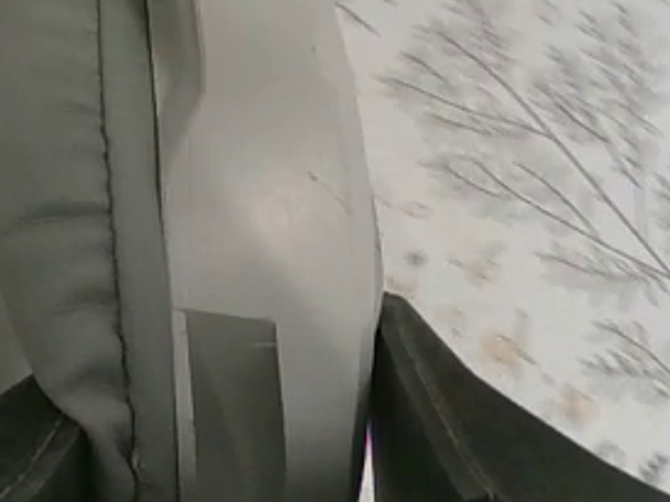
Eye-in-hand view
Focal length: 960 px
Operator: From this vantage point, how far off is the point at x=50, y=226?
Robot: 3.9 inches.
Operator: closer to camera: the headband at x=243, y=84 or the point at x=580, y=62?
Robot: The headband at x=243, y=84.
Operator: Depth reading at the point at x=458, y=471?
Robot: 3.2 inches.
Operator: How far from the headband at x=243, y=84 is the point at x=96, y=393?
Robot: 1.4 inches.
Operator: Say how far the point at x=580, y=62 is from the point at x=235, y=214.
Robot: 8.8 inches.
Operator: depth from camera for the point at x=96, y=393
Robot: 3.9 inches.
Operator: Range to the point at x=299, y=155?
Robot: 4.1 inches.
